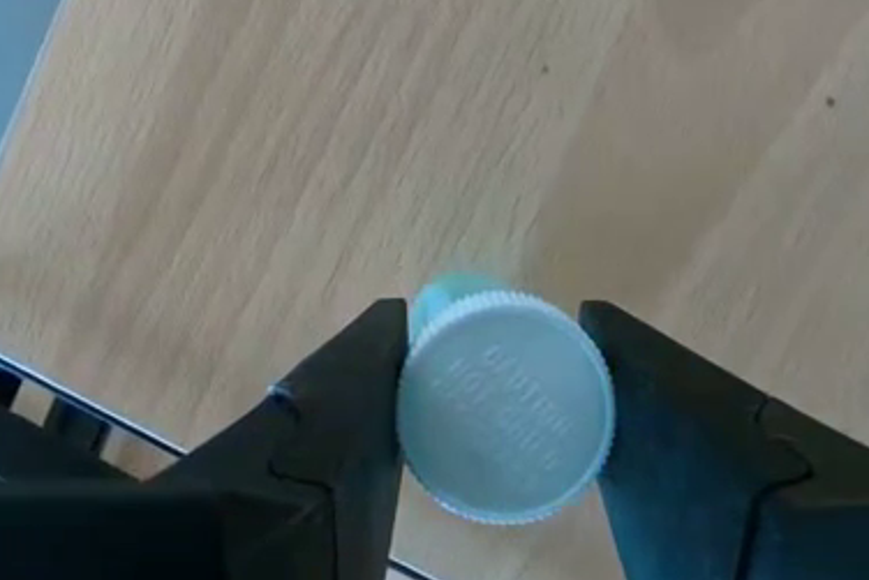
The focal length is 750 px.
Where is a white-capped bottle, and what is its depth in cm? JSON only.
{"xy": [500, 403], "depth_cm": 8.7}
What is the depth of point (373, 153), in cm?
15.5
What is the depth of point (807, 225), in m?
0.144
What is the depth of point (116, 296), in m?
0.161
